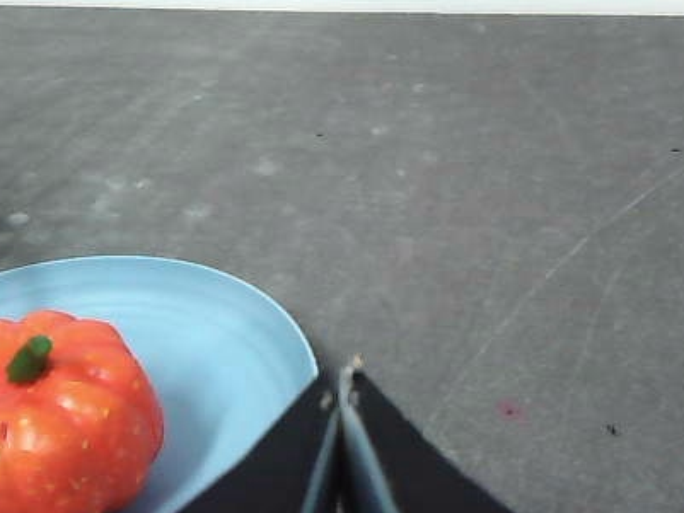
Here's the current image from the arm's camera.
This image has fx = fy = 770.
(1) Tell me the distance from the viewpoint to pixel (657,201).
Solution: 42.0 cm.
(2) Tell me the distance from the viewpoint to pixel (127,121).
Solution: 55.0 cm.
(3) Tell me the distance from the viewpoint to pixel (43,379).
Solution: 24.0 cm.
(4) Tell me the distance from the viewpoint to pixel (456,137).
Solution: 50.4 cm.
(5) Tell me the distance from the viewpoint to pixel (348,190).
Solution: 45.2 cm.
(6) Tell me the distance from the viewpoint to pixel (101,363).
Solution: 24.9 cm.
